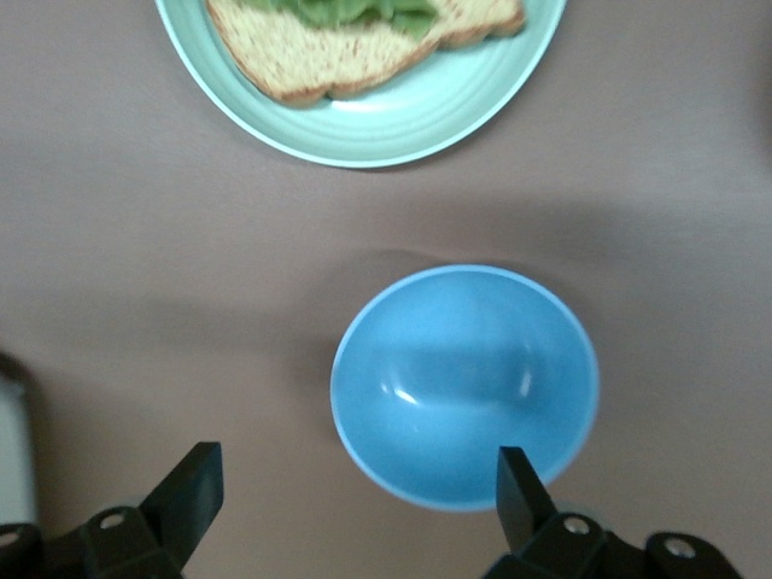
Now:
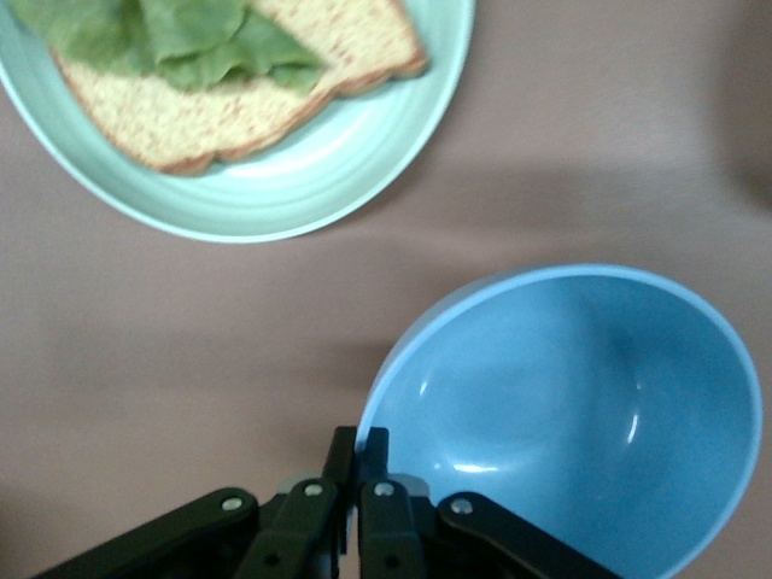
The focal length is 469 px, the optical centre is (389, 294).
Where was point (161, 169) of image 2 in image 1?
[281, 96]
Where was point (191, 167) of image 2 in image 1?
[309, 95]
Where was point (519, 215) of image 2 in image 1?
[582, 170]
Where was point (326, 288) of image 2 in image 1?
[405, 222]
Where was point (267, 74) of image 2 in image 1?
[390, 18]
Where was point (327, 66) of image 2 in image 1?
[440, 17]
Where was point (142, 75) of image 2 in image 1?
[278, 9]
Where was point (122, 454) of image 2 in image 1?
[198, 362]
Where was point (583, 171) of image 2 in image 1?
[642, 136]
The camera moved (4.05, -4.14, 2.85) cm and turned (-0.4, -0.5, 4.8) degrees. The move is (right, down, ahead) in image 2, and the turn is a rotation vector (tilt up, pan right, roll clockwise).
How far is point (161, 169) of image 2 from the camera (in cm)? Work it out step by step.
Same point in image 1: (281, 96)
Lens distortion: small
Corrected for the turn = (281, 96) rotated by (0.4, 0.5, -4.8) degrees = (269, 102)
Parallax in x = 269 - 161 = 108 px
Pixels from centre = 269 - 389 = -120 px
Depth = (focal length · move right - pixels from centre · move ahead) / parallax = (469 · 4.05 - (-120) · 2.85) / 108 = (1899.45 - (-342)) / 108 = 2241.45 / 108 = 20.8 cm
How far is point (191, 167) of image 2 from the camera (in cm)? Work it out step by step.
Same point in image 1: (309, 95)
Lens distortion: small
Corrected for the turn = (309, 95) rotated by (0.4, 0.5, -4.8) degrees = (296, 99)
Parallax in x = 296 - 191 = 105 px
Pixels from centre = 296 - 389 = -93 px
Depth = (focal length · move right - pixels from centre · move ahead) / parallax = (469 · 4.05 - (-93) · 2.85) / 105 = (1899.45 - (-265.05)) / 105 = 2164.5 / 105 = 20.6 cm
